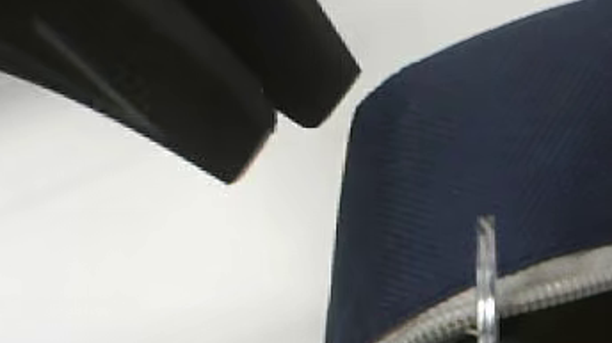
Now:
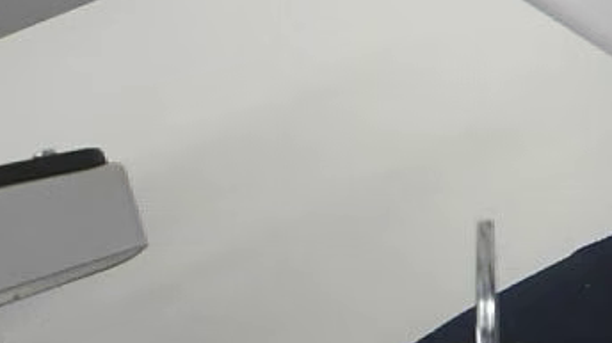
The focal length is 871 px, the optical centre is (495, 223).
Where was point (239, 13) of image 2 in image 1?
out of view
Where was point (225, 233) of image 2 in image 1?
[361, 2]
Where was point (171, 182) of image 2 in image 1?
out of view
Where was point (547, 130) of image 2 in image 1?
out of view
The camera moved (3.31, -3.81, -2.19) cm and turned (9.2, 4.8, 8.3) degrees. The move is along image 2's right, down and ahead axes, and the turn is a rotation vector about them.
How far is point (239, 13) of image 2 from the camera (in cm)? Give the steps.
In image 1: out of view, so can't triangulate
Depth ~ 71.3 cm
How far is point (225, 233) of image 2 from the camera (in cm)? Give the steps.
In image 1: (361, 2)
Lens distortion: small
With the camera's turn undone = (361, 2) rotated by (-9.2, -4.8, -8.3) degrees = (269, 170)
Parallax in y = 170 - 233 = -63 px
Pixels from centre = 170 - 223 = -53 px
Depth = (focal length * move down - pixels from centre * move ahead) / parallax = (871 * (-3.81) - (-53) * (-2.19)) / (-63) = (-3318.51 - 116.07) / (-63) = -3434.58 / (-63) = 54.5 cm
